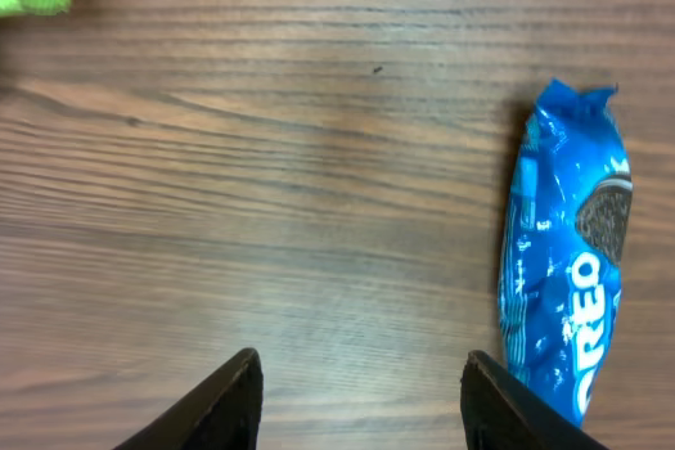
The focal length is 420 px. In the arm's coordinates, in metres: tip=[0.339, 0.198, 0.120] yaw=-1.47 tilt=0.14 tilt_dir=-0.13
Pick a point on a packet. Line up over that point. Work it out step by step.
Packet: pixel (571, 196)
Spot straight below the gripper: (353, 214)
Gap right in the image ~ 0.094 m
Gap up in the image ~ 0.019 m
Image right, in the arm's axes = (cos(yaw), sin(yaw)) = (cos(-1.47), sin(-1.47)) = (0.101, -0.995)
Image up, in the arm's axes = (-sin(yaw), cos(yaw)) = (0.995, 0.101)
Move = gap right * image right + gap up * image up = 0.094 * (0.101, -0.995) + 0.019 * (0.995, 0.101) = (0.028, -0.092) m
New position = tip + move = (0.339, 0.198) + (0.028, -0.092) = (0.367, 0.106) m
Length of the move = sqrt(0.028**2 + (-0.092)**2) = 0.096 m
Lined up to begin with (within 0.02 m)? 0.096 >= 0.02, so no
